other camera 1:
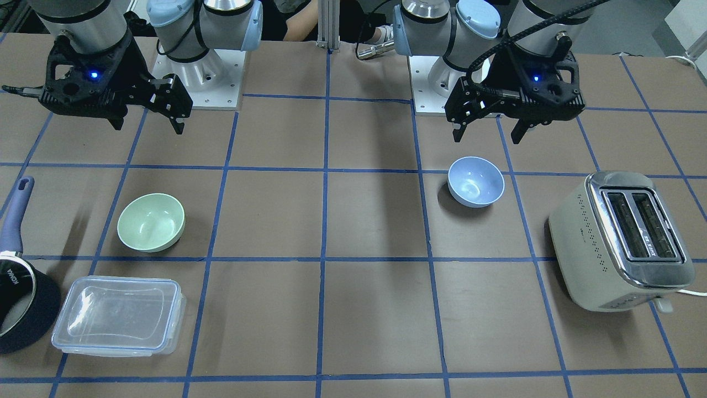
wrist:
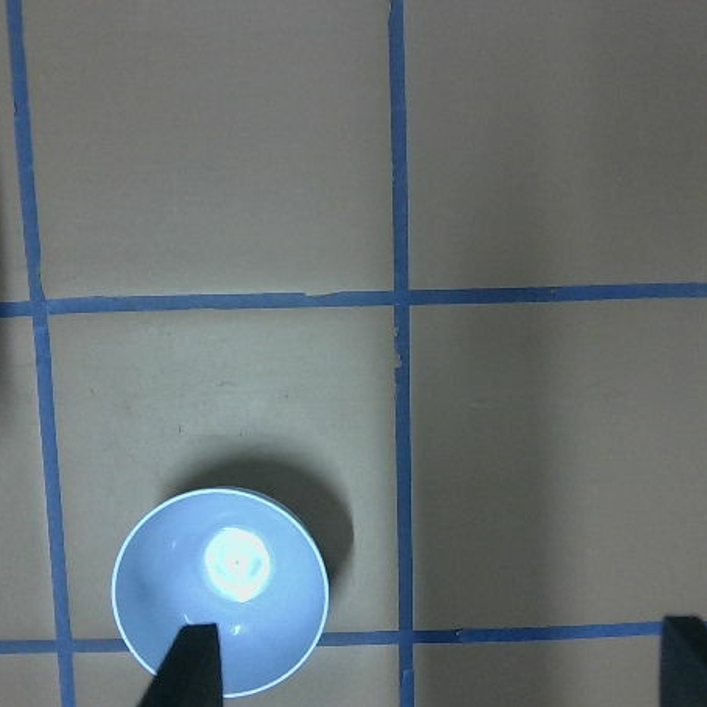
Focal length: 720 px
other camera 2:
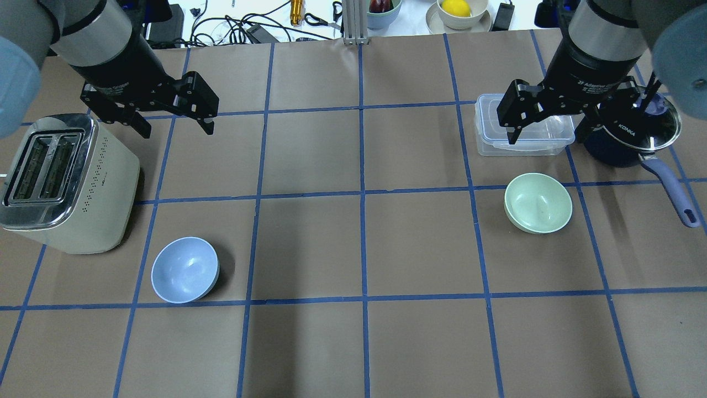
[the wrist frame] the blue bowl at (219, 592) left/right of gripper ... Left
